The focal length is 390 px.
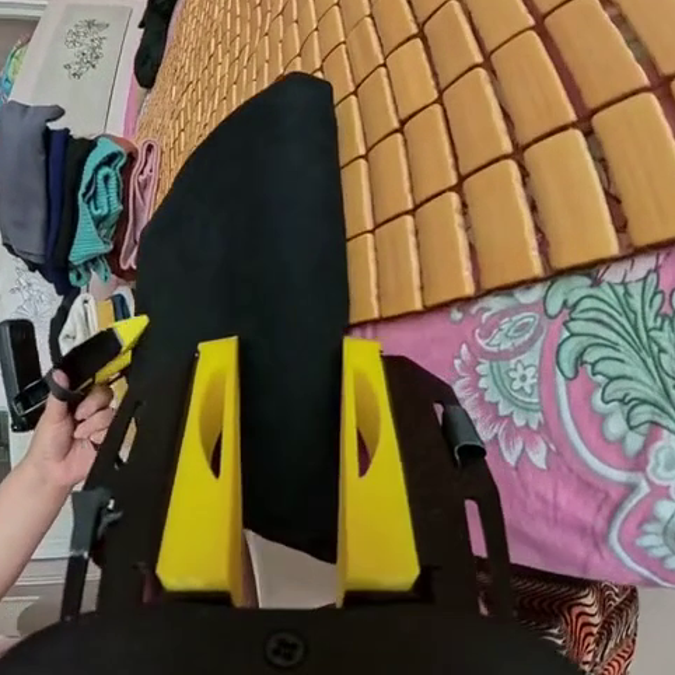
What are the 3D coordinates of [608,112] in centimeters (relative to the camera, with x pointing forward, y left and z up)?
(8.1, -7.3, 5.8)

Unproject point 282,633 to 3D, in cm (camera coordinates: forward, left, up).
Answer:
(4.5, 0.6, -4.1)

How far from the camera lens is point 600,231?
87mm

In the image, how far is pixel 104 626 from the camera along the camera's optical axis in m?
0.04

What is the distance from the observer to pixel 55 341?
71.3cm

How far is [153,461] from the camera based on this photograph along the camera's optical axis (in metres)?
0.07

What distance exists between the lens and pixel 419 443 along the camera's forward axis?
86 mm

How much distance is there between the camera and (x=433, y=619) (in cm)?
4.8

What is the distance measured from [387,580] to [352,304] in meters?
0.12

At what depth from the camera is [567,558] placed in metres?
0.10

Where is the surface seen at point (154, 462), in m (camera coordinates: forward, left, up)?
(0.075, 0.038, -0.027)

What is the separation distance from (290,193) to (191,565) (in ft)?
0.47

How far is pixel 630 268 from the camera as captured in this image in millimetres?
83

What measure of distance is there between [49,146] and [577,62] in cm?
73.6

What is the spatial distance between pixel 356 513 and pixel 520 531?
79 mm

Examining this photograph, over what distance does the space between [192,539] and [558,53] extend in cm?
15.4

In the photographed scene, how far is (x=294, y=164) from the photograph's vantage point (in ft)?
0.53
